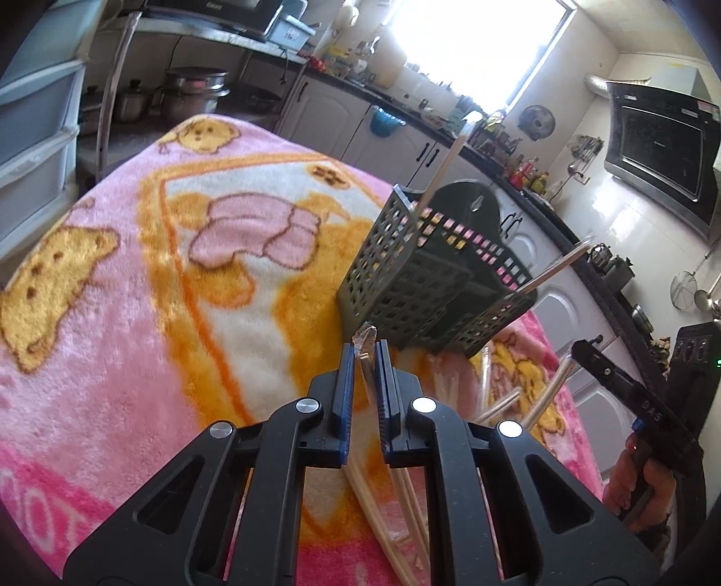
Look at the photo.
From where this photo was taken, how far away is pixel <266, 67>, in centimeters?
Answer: The camera sees pixel <266, 67> at a depth of 114.4 centimeters.
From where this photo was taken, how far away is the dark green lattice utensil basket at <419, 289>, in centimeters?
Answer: The camera sees the dark green lattice utensil basket at <419, 289> at a depth of 21.1 centimeters.
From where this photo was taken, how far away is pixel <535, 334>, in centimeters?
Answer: The camera sees pixel <535, 334> at a depth of 47.2 centimeters.
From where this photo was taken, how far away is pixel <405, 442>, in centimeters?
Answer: The camera sees pixel <405, 442> at a depth of 6.6 centimeters.
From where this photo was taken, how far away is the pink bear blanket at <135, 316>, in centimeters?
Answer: The camera sees the pink bear blanket at <135, 316> at a depth of 15.4 centimeters.
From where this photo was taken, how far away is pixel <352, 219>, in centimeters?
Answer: The camera sees pixel <352, 219> at a depth of 41.0 centimeters.
